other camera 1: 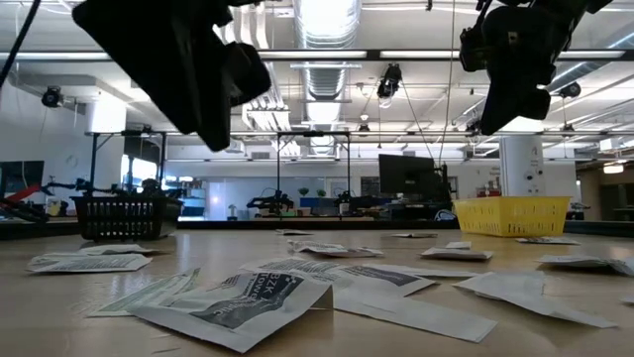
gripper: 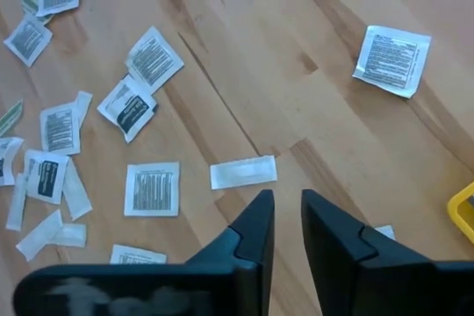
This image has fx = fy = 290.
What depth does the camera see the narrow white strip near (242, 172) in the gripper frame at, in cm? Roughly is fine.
25

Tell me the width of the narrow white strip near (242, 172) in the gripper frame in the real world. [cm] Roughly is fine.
2

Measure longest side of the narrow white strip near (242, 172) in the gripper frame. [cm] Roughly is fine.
6

